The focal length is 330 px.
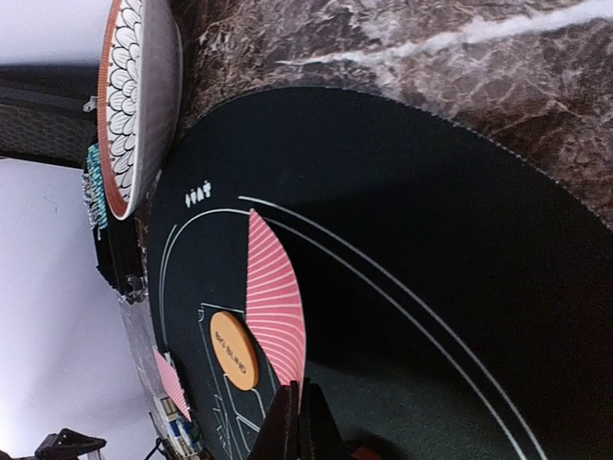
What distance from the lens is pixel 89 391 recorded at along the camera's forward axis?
0.638 meters

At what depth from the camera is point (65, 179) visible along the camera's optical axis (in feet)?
2.054

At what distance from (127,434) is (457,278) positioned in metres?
0.958

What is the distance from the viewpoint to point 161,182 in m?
0.243

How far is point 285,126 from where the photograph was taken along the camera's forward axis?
0.383 feet

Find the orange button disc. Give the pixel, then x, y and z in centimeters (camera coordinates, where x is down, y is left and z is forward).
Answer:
(233, 350), at (6.7, 3.6, 17.4)

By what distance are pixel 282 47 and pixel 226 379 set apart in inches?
7.81

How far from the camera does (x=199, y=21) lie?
166 mm

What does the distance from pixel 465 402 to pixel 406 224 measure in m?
0.054

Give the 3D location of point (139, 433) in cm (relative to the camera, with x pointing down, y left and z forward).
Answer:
(55.7, 43.5, 71.0)

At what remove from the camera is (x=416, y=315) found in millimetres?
86

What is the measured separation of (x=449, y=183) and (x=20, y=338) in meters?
0.863

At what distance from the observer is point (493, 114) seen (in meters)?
0.063

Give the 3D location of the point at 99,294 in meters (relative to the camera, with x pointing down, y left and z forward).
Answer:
(0.153, 0.474, 0.676)

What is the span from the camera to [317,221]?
11.2 cm

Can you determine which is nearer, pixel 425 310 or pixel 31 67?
pixel 425 310

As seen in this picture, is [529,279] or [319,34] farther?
[319,34]

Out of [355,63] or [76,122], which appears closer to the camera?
[355,63]
